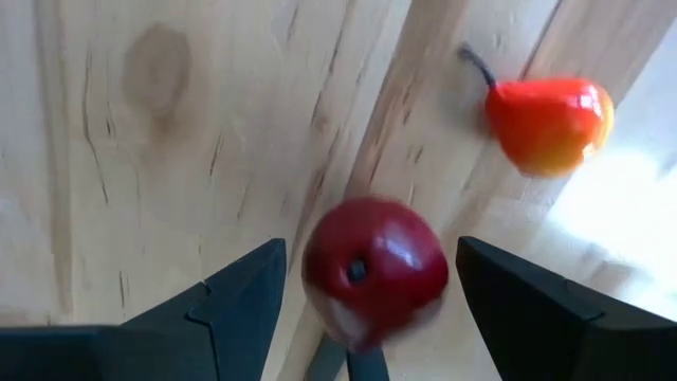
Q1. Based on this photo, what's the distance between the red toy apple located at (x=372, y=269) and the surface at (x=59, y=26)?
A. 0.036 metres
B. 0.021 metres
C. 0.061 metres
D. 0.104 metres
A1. D.

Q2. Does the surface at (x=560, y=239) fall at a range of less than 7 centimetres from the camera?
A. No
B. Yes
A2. A.

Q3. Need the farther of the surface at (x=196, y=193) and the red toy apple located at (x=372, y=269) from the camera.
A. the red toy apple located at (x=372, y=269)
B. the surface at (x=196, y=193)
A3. B.

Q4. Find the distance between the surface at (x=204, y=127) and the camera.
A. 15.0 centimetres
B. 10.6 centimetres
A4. B.

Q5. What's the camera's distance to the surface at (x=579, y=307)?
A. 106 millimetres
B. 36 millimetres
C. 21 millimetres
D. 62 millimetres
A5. D.

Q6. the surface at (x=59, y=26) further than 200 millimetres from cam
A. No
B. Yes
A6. A.

